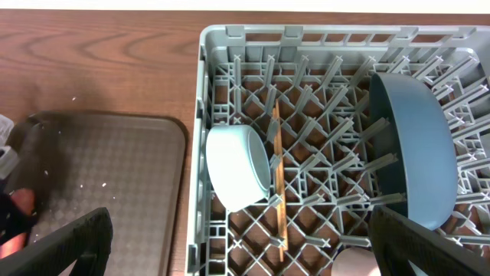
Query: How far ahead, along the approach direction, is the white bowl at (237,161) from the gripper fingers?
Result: Approx. 184 mm
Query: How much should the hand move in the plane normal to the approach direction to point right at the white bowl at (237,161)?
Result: 7 mm to the left, then 78 mm down
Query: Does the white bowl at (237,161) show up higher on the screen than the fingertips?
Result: Yes
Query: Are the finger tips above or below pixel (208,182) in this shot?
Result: Below
